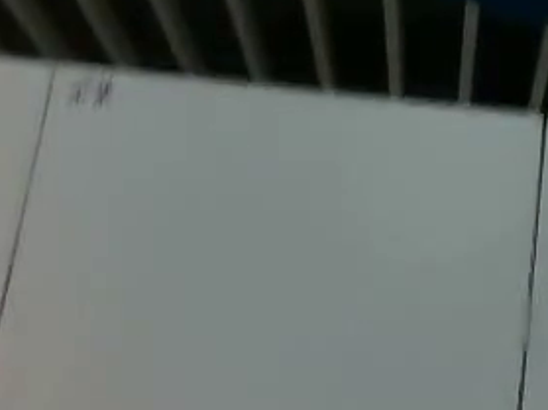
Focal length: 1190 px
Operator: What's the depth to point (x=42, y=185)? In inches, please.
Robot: 37.8 in.
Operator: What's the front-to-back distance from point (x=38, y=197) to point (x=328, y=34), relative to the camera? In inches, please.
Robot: 74.3 in.
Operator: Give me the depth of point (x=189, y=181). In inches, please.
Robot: 37.4 in.
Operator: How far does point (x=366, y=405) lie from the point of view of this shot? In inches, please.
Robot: 34.3 in.
